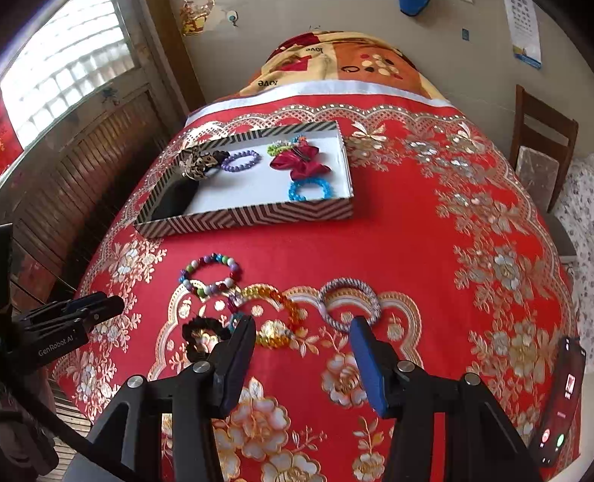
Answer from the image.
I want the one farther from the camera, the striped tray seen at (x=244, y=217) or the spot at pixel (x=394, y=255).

Of the striped tray seen at (x=244, y=217) and the spot at pixel (x=394, y=255), the one with the larger depth is the striped tray seen at (x=244, y=217).

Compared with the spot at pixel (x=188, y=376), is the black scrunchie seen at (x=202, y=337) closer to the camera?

no

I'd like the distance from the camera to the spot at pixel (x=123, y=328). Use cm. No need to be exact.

The depth of the spot at pixel (x=123, y=328) is 24 centimeters.

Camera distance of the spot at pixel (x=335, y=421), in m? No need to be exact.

The spot at pixel (x=335, y=421) has a depth from the camera of 0.15 meters.

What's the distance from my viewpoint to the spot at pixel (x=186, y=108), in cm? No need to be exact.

Along the camera's viewing axis, the spot at pixel (x=186, y=108) is 74 centimeters out.

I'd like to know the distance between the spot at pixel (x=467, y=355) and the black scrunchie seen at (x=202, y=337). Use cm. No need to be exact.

Taking depth into account, the spot at pixel (x=467, y=355) and the black scrunchie seen at (x=202, y=337) are 27 centimeters apart.

